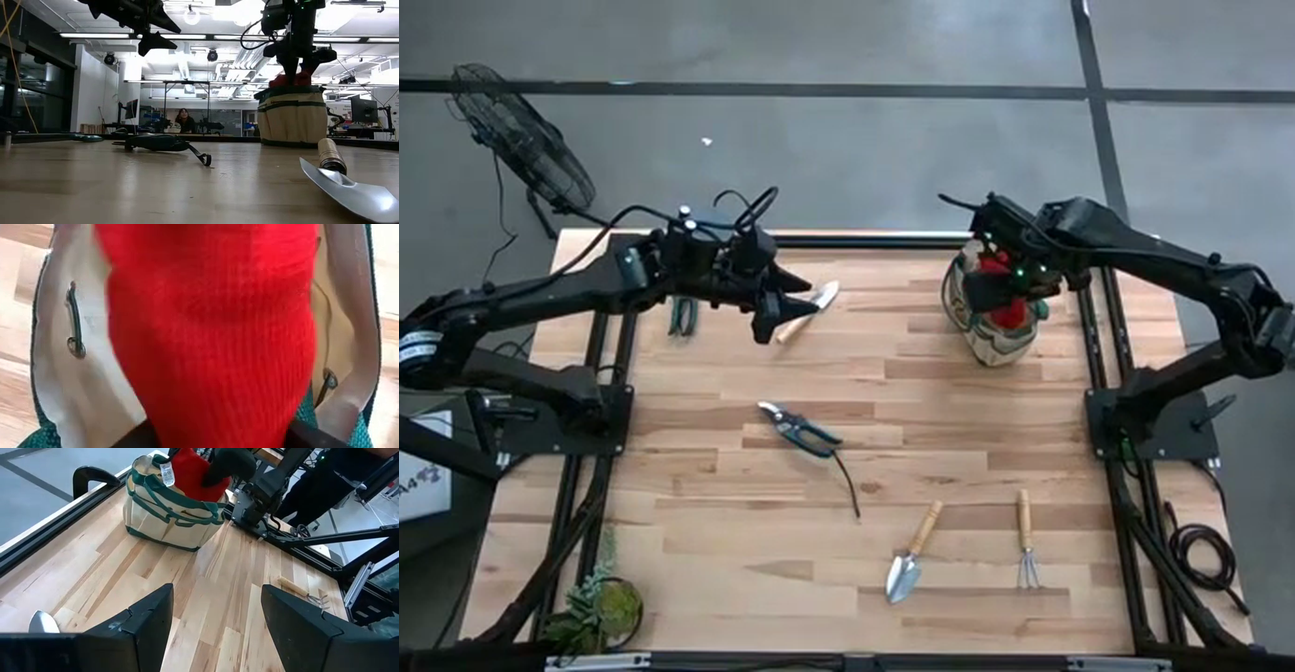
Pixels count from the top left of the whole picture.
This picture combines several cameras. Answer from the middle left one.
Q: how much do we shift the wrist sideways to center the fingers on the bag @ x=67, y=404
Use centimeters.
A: The lateral move that lines the hand up with the bag @ x=67, y=404 is 5.6 cm to the left.
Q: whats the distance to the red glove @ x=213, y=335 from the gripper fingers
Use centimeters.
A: The Euclidean distance from the gripper fingertips to the red glove @ x=213, y=335 is 4.2 cm.
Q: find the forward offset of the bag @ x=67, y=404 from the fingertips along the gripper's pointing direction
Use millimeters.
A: The forward offset of the bag @ x=67, y=404 from the gripper's fingertips along the gripper's pointing direction is 14 mm.
